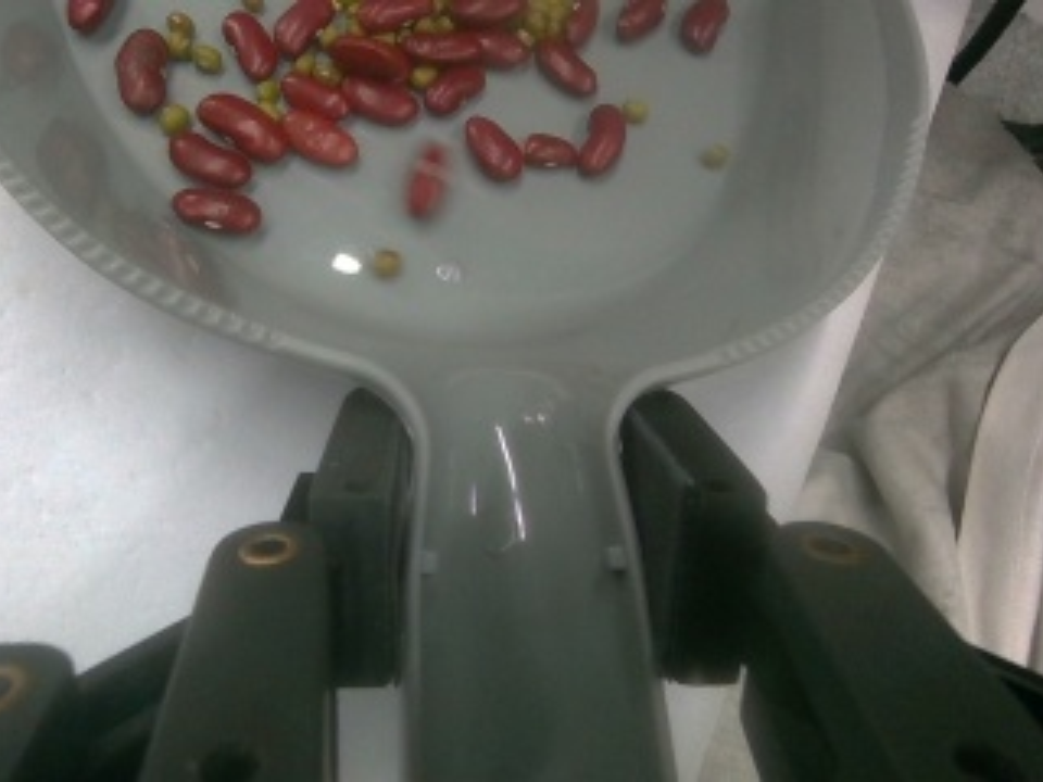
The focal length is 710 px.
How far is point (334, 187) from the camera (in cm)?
12.1
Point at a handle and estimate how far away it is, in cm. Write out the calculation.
Pixel: (532, 689)
Edges: (409, 576), (637, 576)
Apparent size = 637 - 409 = 228 px
Actual size ~ 2.6 cm
Distance = focal length * actual size / apparent size = 710 * 2.6 / 228 = 8.1 cm
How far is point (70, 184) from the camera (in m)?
0.093
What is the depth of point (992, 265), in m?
0.272
